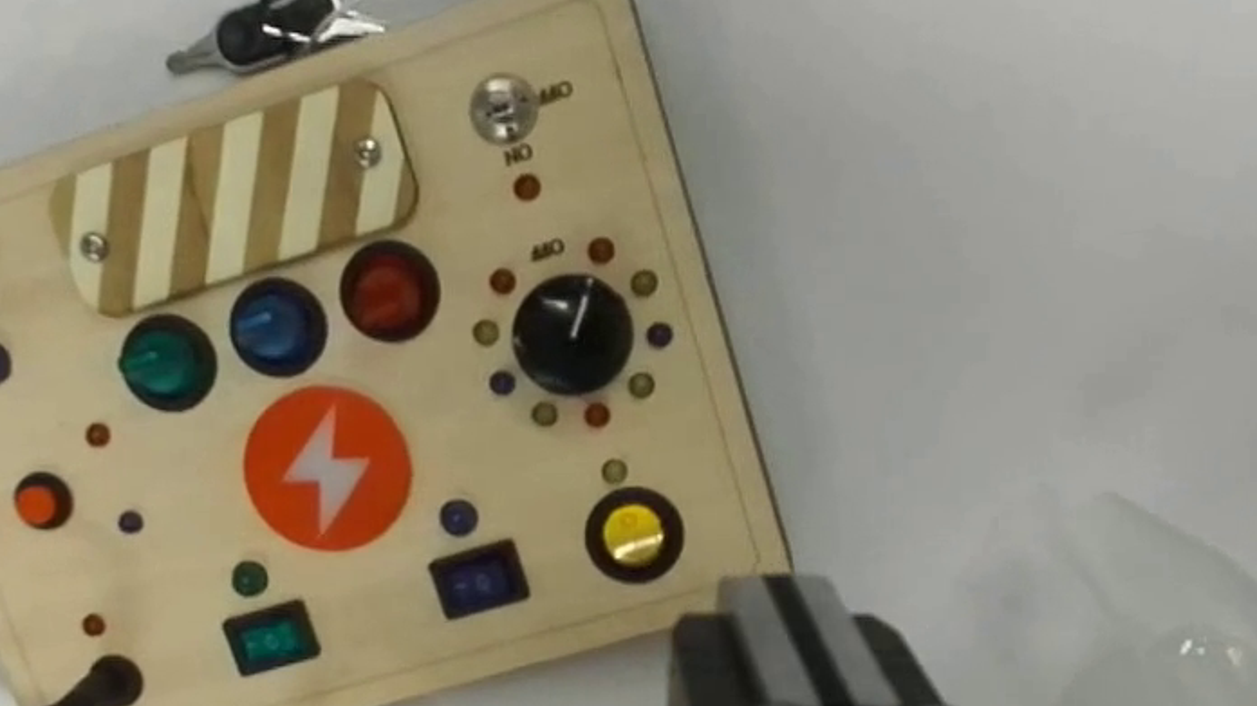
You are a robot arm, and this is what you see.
Prompt: Would the wooden board at <145, 459> have to move rightward in the picture to reach its centre?
Response: yes

Prompt: If someone subtracted the length of the black dial at <571, 324> from the length of the wooden board at <145, 459> and got a positive number, did they make an error?
Response: no

Prompt: To fill a windowsill from end to end, which would you need a greater number of, the black dial at <571, 324> or the wooden board at <145, 459>?
Response: the black dial

